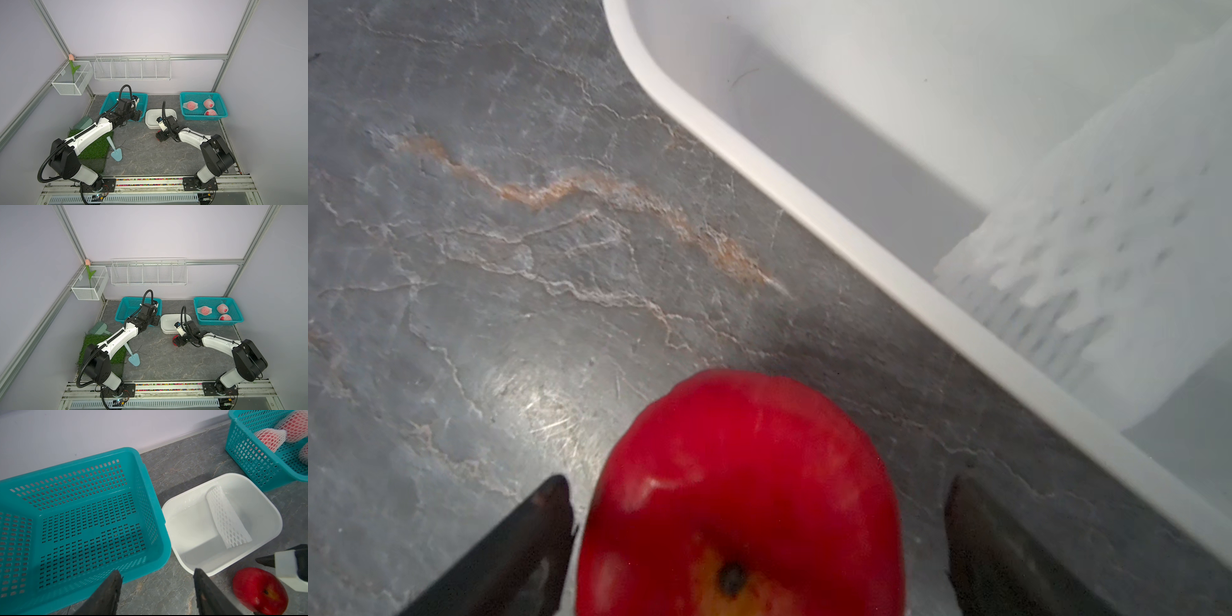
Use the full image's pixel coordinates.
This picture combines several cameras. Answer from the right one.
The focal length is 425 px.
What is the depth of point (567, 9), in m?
0.178
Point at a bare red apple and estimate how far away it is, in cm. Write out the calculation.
Location: (735, 516)
Endpoints: (590, 510), (898, 510)
Size in pixels = 898 - 590 = 308 px
True size ≈ 6.2 cm
Depth = focal length * true size / size in pixels = 425 * 6.2 / 308 = 8.6 cm
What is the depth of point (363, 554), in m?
0.155
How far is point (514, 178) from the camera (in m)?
0.170
